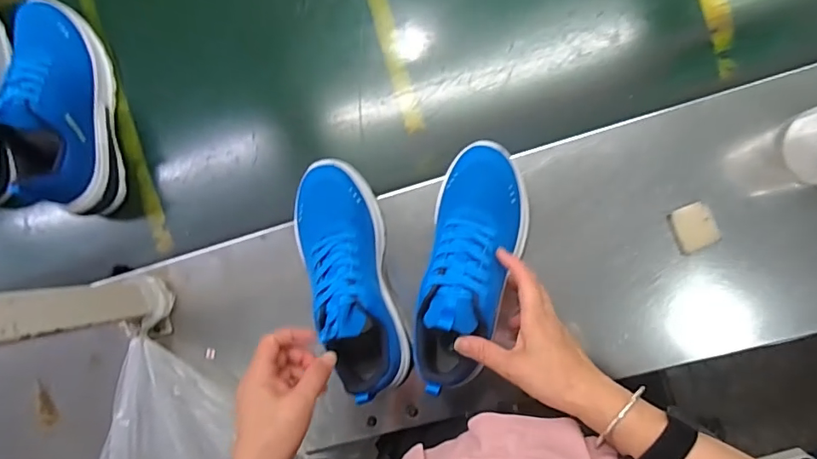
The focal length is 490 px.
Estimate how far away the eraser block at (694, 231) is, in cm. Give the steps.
Opposite edges: (684, 205), (703, 249)
True size across the line of sight ≈ 4.9 cm
Apparent size = √((703 − 684)² + (249 − 205)²) = 48 px
Distance from the camera = focal length × true size / apparent size = 490 × 4.9 / 48 = 50.0 cm
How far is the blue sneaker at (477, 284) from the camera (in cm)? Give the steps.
Opposite edges: (490, 141), (436, 395)
True size across the line of sight ≈ 25.8 cm
Apparent size = √((490 − 436)² + (395 − 141)²) = 260 px
Distance from the camera = focal length × true size / apparent size = 490 × 25.8 / 260 = 48.6 cm
